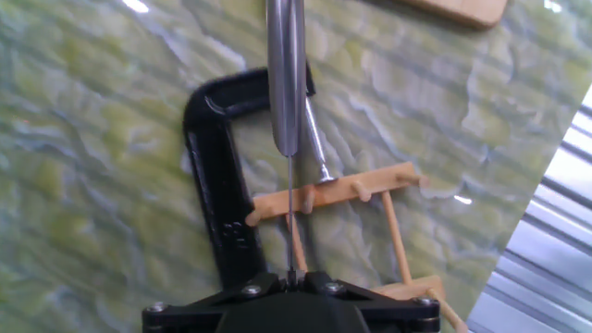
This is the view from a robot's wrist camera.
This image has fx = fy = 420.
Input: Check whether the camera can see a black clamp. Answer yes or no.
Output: Yes
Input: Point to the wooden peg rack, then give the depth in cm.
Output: (347, 192), 39.0 cm
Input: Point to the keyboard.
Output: No keyboard in this image
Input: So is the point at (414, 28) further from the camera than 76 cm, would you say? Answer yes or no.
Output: No
